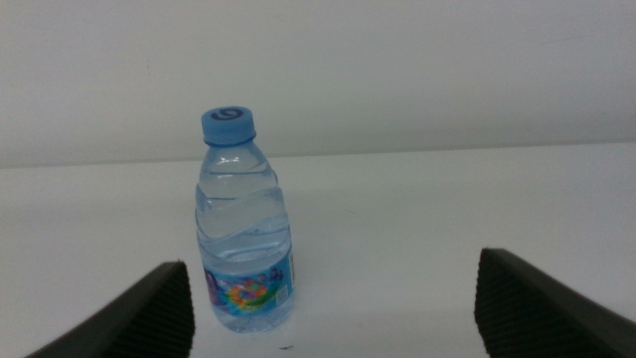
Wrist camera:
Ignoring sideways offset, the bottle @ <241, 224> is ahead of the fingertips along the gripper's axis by 6 inches.
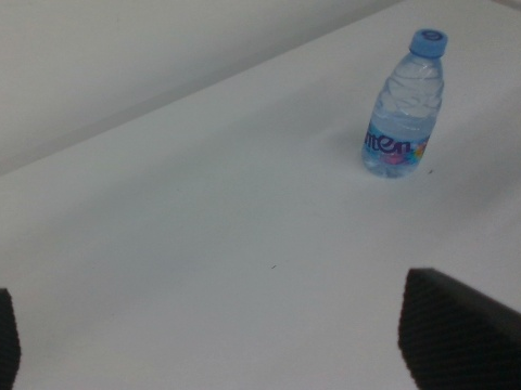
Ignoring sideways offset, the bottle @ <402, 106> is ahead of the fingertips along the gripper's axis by 15 inches.
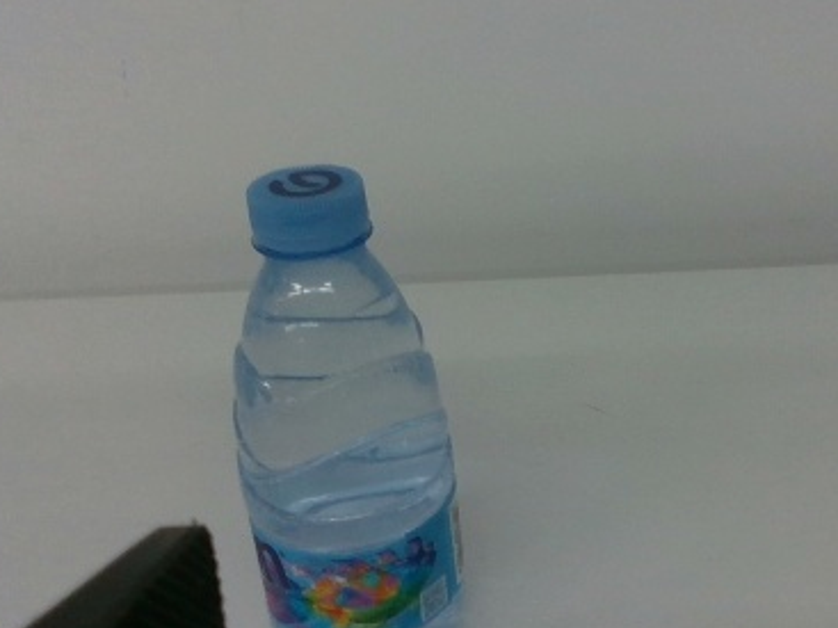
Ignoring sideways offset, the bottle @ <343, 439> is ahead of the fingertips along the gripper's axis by 6 inches.
